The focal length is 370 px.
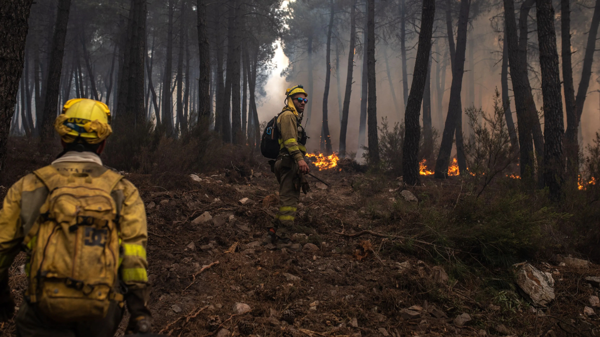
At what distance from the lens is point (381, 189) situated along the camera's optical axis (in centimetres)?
871

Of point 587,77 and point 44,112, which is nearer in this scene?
point 44,112

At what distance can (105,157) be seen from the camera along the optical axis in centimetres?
755

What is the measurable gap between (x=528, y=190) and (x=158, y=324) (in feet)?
20.7

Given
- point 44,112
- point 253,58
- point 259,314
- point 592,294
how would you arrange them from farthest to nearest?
point 253,58 → point 44,112 → point 592,294 → point 259,314

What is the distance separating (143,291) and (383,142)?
11.1 metres

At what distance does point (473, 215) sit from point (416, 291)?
1.77m

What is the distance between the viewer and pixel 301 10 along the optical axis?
28172mm

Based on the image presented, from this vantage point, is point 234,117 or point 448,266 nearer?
point 448,266

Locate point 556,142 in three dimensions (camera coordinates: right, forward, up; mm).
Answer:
(4755, 6809, 492)

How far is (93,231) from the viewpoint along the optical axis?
1491 mm

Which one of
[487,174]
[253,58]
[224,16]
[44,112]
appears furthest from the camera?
[253,58]

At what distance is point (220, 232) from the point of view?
5.04 meters

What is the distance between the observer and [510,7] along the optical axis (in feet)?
32.3

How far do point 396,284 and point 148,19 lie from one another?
2425 centimetres

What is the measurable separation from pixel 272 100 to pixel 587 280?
53.7 m

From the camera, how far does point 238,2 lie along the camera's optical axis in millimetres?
14211

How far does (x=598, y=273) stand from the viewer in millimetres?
4188

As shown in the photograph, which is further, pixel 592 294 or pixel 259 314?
pixel 592 294

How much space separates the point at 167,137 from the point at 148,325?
707 centimetres

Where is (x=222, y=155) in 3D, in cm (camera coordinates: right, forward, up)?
(-210, 989, 35)

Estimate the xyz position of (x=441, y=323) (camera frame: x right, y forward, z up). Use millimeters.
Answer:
(1243, 3229, -1368)

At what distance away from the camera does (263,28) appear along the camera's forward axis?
20188 millimetres
